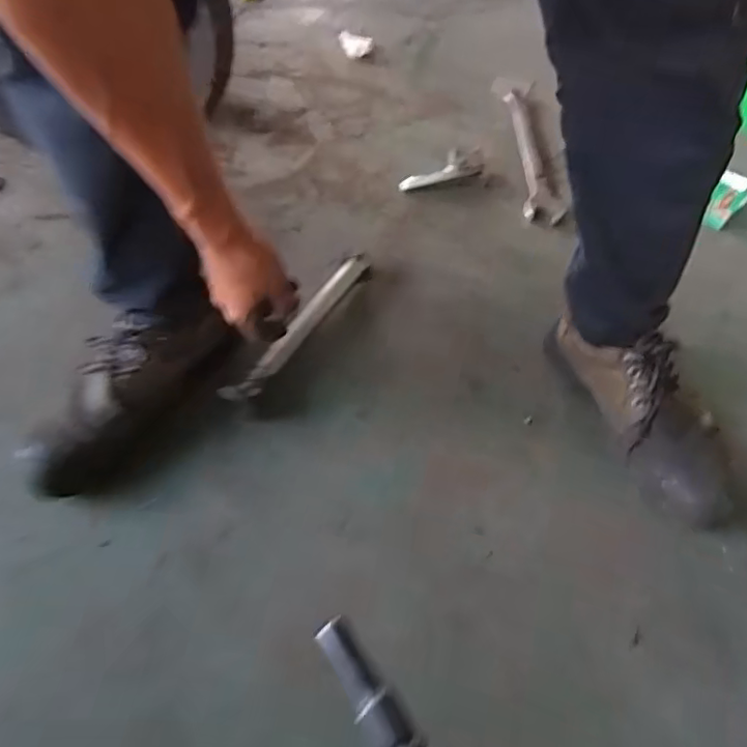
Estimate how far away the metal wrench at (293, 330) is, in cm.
76.1
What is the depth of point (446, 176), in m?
0.987
